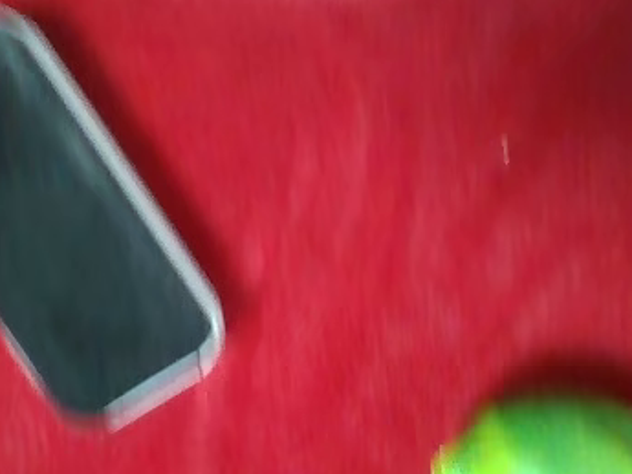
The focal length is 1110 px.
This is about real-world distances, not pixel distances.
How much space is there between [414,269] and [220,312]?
0.064 metres

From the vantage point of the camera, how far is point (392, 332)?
0.363 metres

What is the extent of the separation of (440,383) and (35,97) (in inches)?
6.17

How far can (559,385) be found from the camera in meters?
0.367

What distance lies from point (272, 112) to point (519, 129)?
0.258 feet

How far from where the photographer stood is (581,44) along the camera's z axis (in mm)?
357

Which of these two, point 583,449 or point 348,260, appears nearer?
point 583,449

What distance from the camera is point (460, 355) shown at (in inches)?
14.37

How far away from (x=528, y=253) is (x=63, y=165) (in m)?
0.150

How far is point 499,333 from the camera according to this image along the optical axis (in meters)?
0.365

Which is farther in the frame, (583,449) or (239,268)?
(239,268)

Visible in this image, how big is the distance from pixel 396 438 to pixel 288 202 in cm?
8.6

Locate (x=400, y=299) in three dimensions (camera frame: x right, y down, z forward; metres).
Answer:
(0.027, 0.020, 0.362)

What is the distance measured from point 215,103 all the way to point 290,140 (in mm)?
26

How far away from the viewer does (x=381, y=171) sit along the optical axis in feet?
1.171

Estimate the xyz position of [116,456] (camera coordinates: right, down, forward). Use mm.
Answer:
(-66, 72, 363)

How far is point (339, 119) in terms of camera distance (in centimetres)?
35.5

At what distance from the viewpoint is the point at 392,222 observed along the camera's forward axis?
14.15 inches

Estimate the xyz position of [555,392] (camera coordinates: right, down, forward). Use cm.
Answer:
(7.8, 5.1, 36.7)

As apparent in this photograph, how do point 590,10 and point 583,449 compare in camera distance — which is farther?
point 590,10

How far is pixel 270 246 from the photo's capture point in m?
0.359
